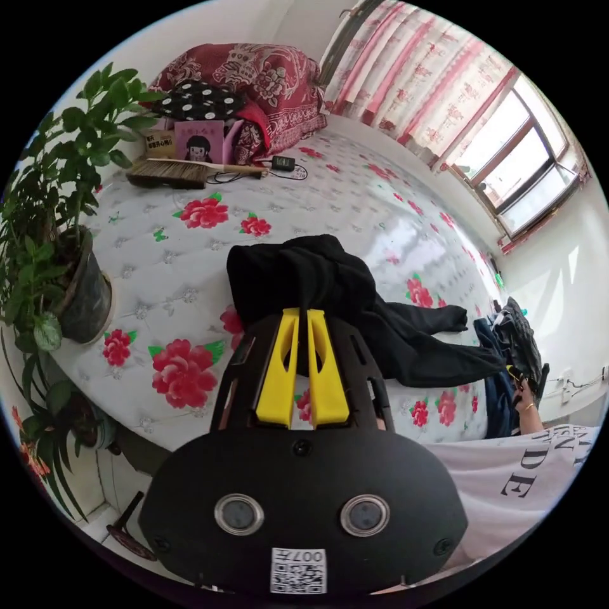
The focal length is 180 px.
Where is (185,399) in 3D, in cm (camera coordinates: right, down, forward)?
(-24.0, 18.0, 27.9)

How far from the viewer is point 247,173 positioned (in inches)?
23.16

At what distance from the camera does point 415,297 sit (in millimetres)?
634

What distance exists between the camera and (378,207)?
828mm

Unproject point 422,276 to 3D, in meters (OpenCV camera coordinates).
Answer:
(0.539, -0.152, 0.716)

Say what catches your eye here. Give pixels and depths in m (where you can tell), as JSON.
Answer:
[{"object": "black fabric pants", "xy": [304, 279]}, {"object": "floral-quilted bed", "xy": [190, 254], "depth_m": 0.398}]

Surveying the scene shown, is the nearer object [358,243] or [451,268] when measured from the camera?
[358,243]

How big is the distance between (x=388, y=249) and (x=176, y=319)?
78.1 centimetres

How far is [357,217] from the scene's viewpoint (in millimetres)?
707

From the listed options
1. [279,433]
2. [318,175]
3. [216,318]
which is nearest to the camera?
[279,433]

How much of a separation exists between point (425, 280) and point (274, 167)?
34.13 inches

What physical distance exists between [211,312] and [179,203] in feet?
1.395

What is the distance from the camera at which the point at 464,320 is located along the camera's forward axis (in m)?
0.632

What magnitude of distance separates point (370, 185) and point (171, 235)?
111.7 centimetres

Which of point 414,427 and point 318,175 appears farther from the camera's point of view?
point 318,175

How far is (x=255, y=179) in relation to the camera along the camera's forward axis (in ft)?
1.954

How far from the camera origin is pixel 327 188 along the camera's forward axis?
0.732 m

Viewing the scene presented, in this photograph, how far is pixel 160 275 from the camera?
35.3 centimetres
